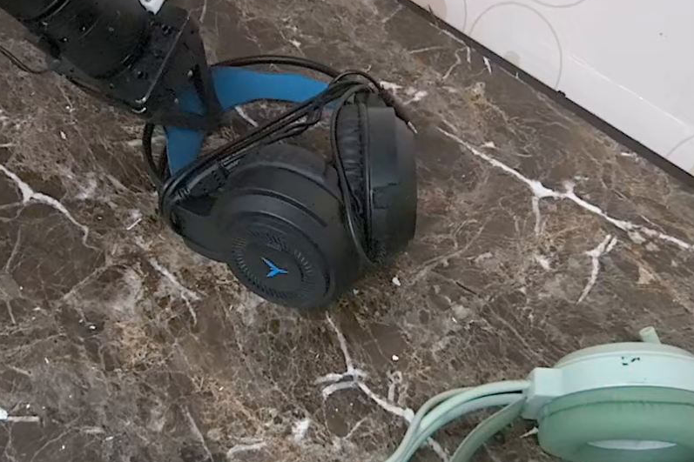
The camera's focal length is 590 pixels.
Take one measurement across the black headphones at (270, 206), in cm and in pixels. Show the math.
True span ≈ 16.3 cm
Opposite edges: (181, 236), (414, 160)
Span in pixels = √((414 - 181)² + (236 - 160)²) = 245 px
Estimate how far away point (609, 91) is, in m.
0.544
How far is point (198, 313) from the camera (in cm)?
40.1
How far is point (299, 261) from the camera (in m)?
0.354
